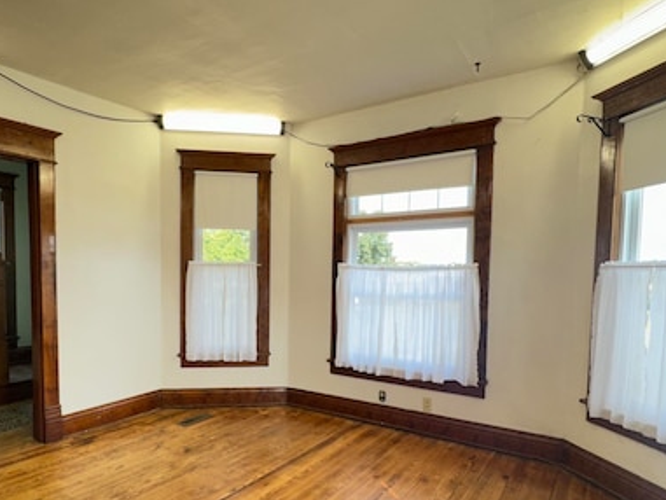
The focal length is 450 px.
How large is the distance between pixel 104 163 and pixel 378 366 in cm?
299

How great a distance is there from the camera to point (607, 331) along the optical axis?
9.36ft

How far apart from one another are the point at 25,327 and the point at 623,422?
6.66 metres

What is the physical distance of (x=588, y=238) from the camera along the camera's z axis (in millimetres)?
3149

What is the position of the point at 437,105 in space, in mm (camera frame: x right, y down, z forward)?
(819, -1121, 3867)

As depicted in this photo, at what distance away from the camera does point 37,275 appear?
3288mm

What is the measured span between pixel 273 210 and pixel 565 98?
8.28ft

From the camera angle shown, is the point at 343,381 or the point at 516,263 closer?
the point at 516,263

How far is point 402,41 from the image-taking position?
303 cm

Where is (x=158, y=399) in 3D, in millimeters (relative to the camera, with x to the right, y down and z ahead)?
(-1734, 1490, 4105)

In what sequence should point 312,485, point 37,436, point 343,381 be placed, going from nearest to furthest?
1. point 312,485
2. point 37,436
3. point 343,381

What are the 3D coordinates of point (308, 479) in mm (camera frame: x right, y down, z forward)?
(-170, 1547, 2794)

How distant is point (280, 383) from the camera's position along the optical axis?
14.4 feet

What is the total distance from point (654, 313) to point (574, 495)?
1.21 metres

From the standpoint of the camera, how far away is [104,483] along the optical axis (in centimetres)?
260

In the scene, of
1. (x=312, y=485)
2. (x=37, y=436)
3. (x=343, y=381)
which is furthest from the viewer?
(x=343, y=381)

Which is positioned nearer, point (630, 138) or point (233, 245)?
point (630, 138)

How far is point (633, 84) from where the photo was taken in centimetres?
291

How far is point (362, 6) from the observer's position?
264 cm

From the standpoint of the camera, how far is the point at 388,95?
3912mm

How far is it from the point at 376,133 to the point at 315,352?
2093mm

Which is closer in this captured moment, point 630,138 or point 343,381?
point 630,138

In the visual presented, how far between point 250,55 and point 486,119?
5.93ft
